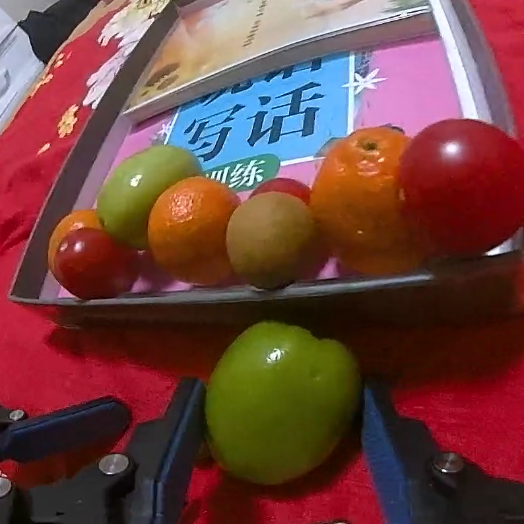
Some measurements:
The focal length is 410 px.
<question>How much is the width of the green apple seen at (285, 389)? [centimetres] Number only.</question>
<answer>4.0</answer>
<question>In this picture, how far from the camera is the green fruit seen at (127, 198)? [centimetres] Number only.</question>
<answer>14.7</answer>
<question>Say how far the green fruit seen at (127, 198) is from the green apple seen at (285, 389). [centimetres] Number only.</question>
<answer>9.8</answer>
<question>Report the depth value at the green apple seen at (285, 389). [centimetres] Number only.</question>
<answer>9.8</answer>
